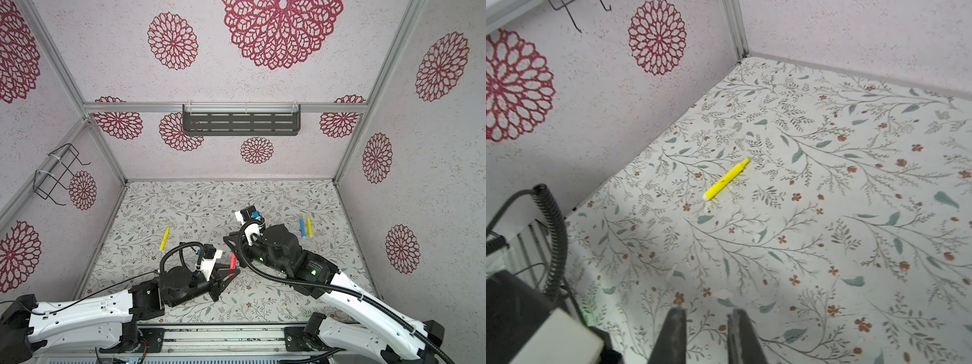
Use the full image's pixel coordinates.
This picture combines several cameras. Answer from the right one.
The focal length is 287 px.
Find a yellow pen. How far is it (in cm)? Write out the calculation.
Position in the image: (727, 178)
Endpoints: (705, 198), (749, 159)
Size in pixels = √((749 - 705)² + (198 - 159)²) = 59 px
Real size ≈ 11.8 cm
Depth = focal length × real size / size in pixels = 287 × 11.8 / 59 = 57.4 cm
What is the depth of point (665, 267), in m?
0.492
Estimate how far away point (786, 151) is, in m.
0.568
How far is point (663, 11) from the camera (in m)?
0.715
